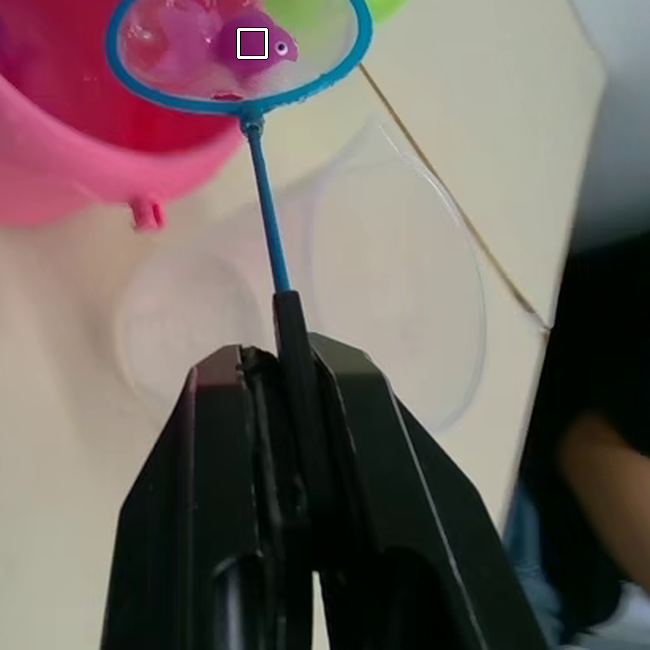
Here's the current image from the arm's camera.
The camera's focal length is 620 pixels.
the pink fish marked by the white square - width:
20 millimetres
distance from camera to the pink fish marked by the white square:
171 millimetres
